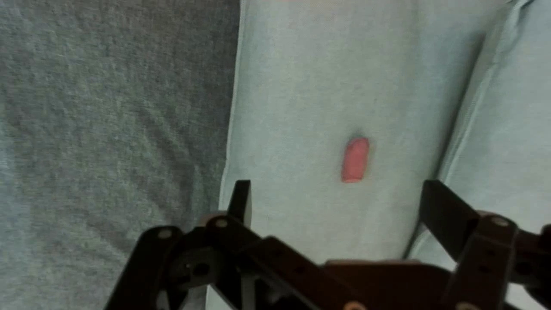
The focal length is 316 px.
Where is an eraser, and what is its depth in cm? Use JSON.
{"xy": [355, 159], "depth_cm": 35.8}
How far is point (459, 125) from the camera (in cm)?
36.8
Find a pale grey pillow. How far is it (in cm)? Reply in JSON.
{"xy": [292, 95], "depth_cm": 33.2}
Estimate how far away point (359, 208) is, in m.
0.402
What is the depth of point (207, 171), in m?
0.594
